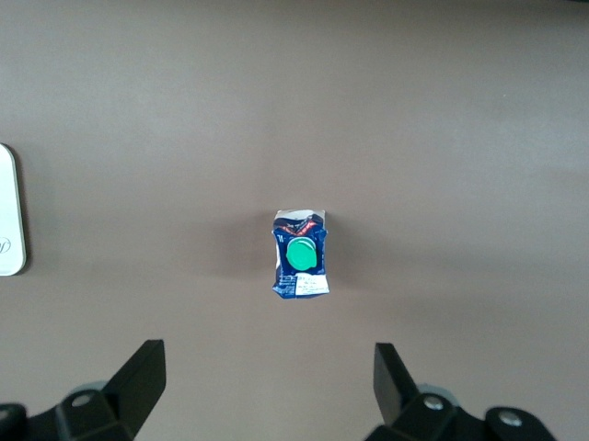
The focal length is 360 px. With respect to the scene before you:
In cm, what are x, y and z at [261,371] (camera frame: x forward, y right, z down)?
(61.2, -6.0, 25.9)

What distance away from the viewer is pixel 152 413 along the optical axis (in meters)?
0.633

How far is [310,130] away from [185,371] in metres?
0.462

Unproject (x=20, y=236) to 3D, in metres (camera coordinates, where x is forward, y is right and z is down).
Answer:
(0.576, -0.451, 0.024)

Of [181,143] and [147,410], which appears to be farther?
[181,143]

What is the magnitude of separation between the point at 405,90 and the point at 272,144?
0.215 metres

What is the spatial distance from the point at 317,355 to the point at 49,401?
0.490m

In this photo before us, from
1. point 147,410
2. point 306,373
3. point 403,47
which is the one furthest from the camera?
point 306,373

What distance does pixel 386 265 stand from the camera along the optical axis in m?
0.575

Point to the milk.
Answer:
(301, 254)

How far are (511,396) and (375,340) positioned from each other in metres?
0.258

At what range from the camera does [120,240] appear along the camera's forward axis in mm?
582

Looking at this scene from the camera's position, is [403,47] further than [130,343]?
No

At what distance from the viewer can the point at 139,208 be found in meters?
0.572

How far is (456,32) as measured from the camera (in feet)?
1.690

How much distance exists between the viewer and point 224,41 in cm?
52.7

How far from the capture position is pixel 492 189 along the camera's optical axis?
1.805 feet

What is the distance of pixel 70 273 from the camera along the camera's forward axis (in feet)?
1.948
